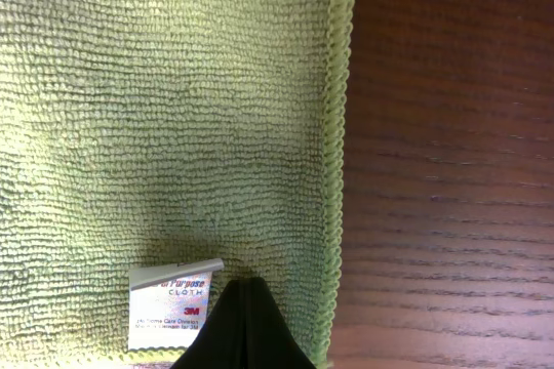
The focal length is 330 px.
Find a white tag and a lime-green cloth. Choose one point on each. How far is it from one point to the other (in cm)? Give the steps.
White tag: at (168, 303), depth ~ 8.7 cm
Lime-green cloth: at (129, 121), depth ~ 7.8 cm
Offset across the image ~ 4.6 cm
Depth offset = 8.7 - 7.8 = 0.9 cm
Total distance = sqrt(offset across the image**2 + depth offset**2) = sqrt(4.6**2 + 0.9**2) = 4.7 cm
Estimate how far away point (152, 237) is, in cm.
8.5
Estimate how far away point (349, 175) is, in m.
0.092
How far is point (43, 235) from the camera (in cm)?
8.1
